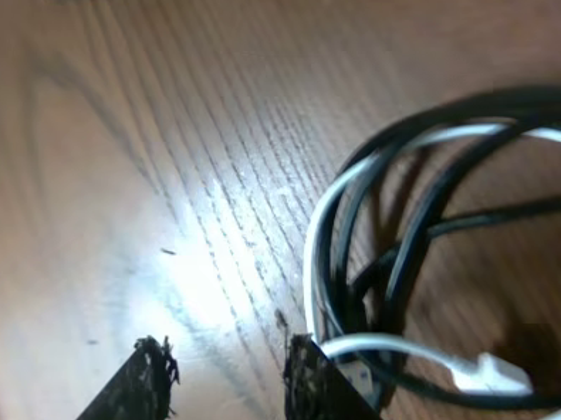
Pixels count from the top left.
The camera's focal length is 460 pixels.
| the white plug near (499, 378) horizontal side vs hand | right |
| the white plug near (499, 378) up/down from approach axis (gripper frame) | down: 2.2 centimeters |
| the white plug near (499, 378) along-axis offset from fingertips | 2.4 centimeters |
